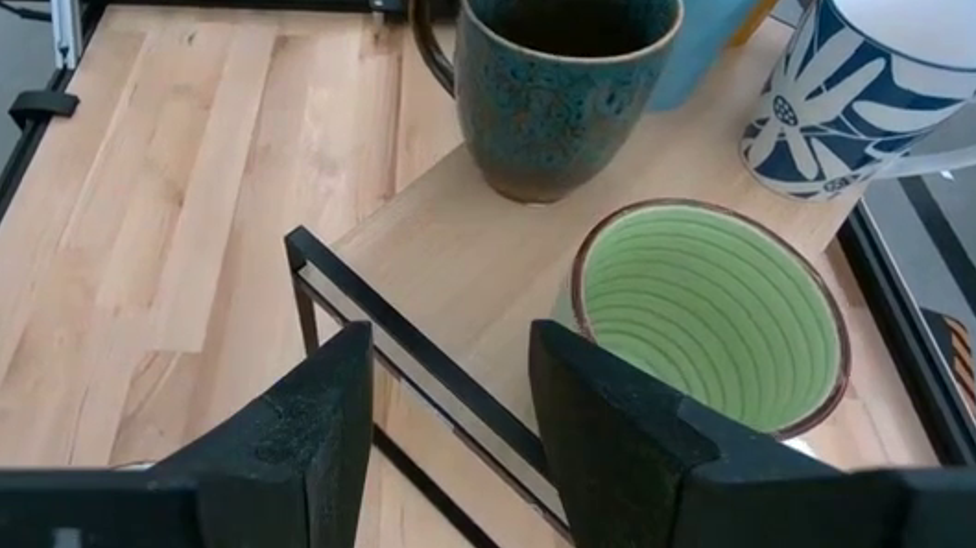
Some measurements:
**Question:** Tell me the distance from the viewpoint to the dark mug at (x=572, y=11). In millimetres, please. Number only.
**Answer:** 312

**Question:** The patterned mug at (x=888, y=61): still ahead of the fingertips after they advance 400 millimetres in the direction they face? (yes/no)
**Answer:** No

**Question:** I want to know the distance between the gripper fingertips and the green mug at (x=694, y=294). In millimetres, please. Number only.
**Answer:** 159

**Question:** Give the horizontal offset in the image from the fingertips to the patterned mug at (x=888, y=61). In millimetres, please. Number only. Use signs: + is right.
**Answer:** 210

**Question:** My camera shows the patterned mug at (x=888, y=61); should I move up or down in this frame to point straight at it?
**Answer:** up

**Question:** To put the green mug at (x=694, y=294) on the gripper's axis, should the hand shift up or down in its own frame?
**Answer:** down

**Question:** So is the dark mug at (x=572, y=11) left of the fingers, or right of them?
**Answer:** right

